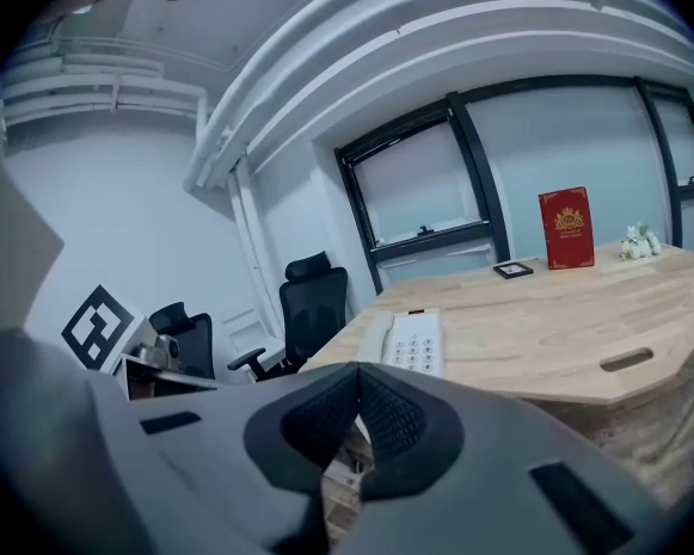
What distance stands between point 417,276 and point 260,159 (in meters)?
1.710

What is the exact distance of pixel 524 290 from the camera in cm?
38.9

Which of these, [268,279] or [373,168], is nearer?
[373,168]

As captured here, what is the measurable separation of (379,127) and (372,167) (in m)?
0.308

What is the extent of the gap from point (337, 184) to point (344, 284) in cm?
73.5

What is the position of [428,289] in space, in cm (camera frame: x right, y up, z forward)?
(34.4, -5.3, 71.6)

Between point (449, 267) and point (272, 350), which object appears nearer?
point (449, 267)

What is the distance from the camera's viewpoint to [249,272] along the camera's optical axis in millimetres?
1679

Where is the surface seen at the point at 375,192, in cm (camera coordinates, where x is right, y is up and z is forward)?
(21.3, 64.4, 126.5)

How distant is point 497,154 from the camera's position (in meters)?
0.728

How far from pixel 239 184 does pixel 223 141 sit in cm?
38.5

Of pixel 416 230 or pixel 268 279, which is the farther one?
pixel 268 279

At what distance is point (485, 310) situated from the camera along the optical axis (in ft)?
1.316

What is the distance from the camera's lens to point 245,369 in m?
1.263

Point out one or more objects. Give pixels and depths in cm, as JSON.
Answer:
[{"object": "telephone", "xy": [415, 344], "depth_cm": 32.0}]

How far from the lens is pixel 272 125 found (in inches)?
41.16

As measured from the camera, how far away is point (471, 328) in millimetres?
363

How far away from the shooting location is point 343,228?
1.203 metres
